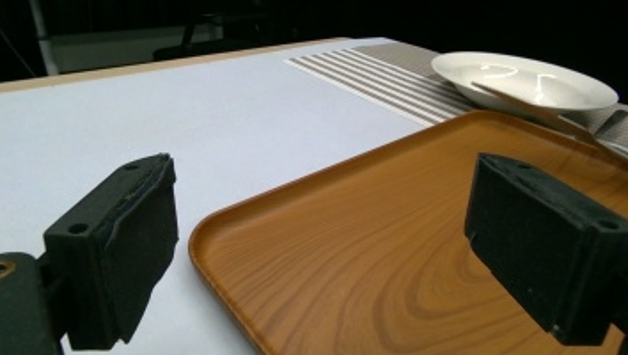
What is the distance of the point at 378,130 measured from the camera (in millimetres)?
404

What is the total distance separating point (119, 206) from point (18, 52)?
7.543 ft

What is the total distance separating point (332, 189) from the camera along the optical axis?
300mm

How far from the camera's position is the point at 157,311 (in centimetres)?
19.5

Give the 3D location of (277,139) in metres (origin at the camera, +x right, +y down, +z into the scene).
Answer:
(-0.035, -0.037, 0.369)

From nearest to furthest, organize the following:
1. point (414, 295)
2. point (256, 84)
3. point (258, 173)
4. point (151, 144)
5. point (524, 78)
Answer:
1. point (414, 295)
2. point (258, 173)
3. point (151, 144)
4. point (256, 84)
5. point (524, 78)

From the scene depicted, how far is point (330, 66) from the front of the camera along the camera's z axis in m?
0.578

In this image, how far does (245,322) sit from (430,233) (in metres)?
0.141

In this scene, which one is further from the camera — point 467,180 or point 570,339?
point 467,180

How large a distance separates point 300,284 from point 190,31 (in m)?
1.058

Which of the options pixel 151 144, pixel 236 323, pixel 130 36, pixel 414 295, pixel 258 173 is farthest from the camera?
pixel 130 36

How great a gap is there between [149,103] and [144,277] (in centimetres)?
37.6

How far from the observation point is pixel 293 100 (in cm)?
45.5

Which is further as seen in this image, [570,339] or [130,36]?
[130,36]

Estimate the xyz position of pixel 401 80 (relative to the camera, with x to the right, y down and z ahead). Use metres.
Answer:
(0.123, -0.136, 0.547)

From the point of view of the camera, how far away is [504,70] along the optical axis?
0.556m

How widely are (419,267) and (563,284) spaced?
0.163 metres

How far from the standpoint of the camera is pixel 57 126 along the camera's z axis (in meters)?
0.353

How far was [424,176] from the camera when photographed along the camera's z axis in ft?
1.073

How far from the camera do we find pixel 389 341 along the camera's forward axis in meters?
0.190

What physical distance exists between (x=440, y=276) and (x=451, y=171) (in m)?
0.132

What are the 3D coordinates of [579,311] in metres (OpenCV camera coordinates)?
(0.051, 0.026, 0.076)

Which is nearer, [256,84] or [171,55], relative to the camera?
[256,84]
